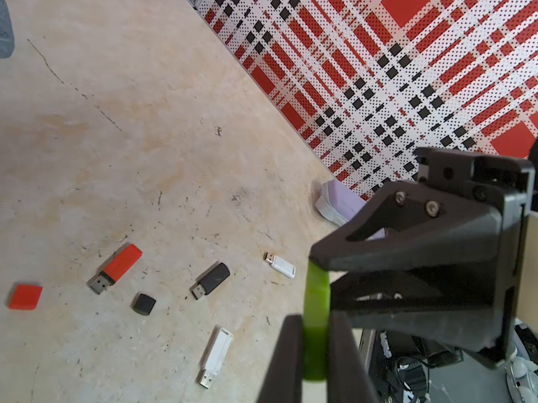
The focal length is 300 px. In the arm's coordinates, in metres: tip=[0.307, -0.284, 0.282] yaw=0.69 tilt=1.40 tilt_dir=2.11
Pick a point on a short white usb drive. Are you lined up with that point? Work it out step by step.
Short white usb drive: at (271, 258)
Spot straight below the gripper: (313, 329)
Gap right in the image: about 0.148 m, ignoring height (the point only appears left of the landing spot because of the viewpoint)
Gap up in the image: about 0.217 m
Image right, in the arm's axes = (cos(yaw), sin(yaw)) = (cos(0.69), sin(0.69)) = (0.771, 0.637)
Image up, in the arm's axes = (-sin(yaw), cos(yaw)) = (-0.637, 0.771)
Move = gap right * image right + gap up * image up = 0.148 * (0.771, 0.637) + 0.217 * (-0.637, 0.771) = (-0.024, 0.262) m
New position = tip + move = (0.307, -0.284) + (-0.024, 0.262) = (0.283, -0.022) m
Distance to move = sqrt((-0.024)^2 + 0.262^2) = 0.263 m
Lined up (within 0.02 m)? 0.263 >= 0.02, so no
